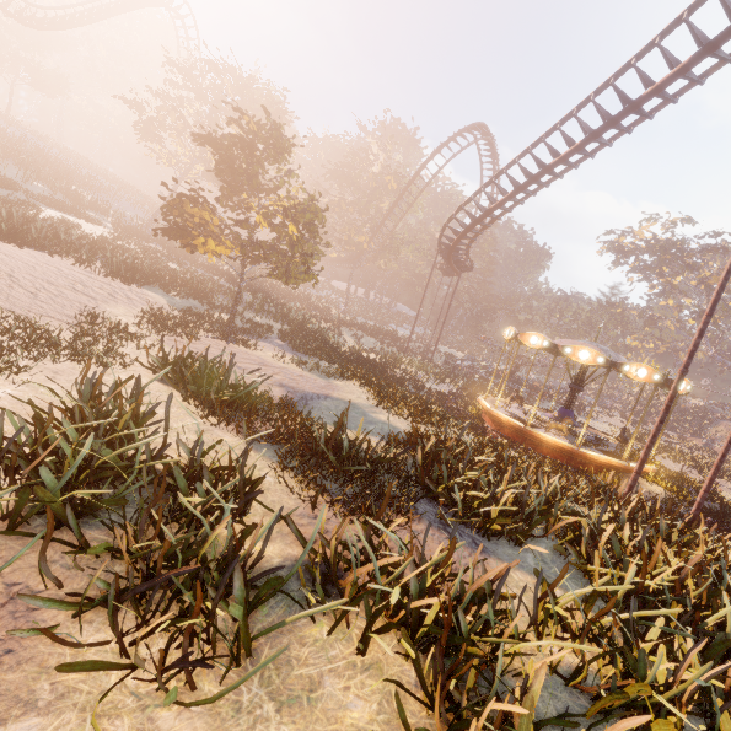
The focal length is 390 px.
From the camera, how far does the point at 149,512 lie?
160 inches

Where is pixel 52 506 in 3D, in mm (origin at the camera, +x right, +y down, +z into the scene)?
(-3008, 1359, 3823)

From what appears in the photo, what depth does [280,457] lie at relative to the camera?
268 inches

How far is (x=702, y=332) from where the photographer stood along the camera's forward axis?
8871 millimetres

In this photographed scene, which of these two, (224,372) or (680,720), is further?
(224,372)

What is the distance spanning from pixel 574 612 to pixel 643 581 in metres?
1.07

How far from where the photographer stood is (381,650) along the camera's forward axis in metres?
3.87

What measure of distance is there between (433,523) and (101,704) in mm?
4793

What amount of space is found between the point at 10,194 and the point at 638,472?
3041 centimetres

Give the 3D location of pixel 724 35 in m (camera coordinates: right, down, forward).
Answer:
(10.63, -9.78, 11.50)

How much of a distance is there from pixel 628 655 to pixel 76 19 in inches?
1959

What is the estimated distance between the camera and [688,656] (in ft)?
12.2

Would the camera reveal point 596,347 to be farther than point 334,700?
Yes

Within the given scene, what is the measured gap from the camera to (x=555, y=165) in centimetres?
1818

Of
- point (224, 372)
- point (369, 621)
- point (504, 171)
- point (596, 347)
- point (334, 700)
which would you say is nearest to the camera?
point (334, 700)

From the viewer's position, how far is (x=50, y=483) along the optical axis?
3.99 metres

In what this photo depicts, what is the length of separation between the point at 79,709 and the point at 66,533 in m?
1.89

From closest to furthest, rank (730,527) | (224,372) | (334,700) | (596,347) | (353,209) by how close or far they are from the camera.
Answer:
(334,700)
(224,372)
(730,527)
(596,347)
(353,209)

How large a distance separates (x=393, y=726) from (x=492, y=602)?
1.46m

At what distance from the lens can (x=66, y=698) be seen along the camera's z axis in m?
2.75

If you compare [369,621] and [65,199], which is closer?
[369,621]

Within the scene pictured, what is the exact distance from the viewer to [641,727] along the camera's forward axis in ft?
12.6

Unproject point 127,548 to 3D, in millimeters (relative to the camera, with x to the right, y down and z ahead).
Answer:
(-2473, 1903, 4120)
